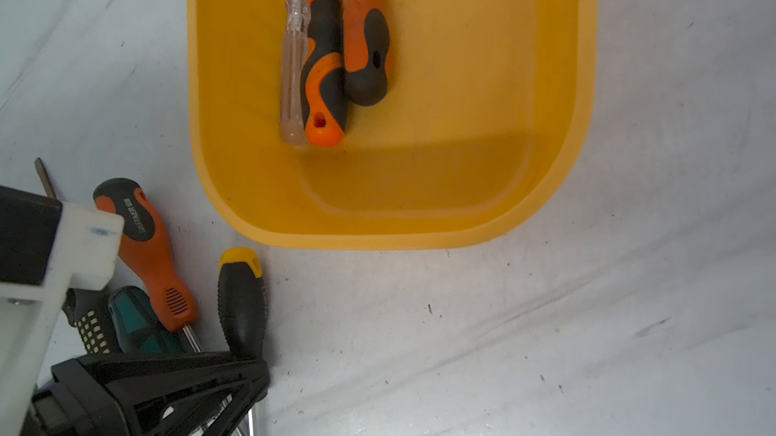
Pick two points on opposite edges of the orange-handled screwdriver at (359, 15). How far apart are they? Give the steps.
Physical size ≈ 2.0 cm
Edges: (344, 16), (385, 15)
Size in pixels = √((385 - 344)² + (16 - 15)²) = 41 px
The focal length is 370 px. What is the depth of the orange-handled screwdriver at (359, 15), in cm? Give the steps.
Depth = focal length · physical size / size in pixels = 370 · 2.0 / 41 = 18.0 cm
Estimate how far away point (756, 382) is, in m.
0.16
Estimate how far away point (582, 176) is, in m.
0.18
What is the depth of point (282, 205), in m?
0.20
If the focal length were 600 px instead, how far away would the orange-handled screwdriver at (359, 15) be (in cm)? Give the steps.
Depth = focal length · physical size / size in pixels = 600 · 2.0 / 41 = 29.3 cm
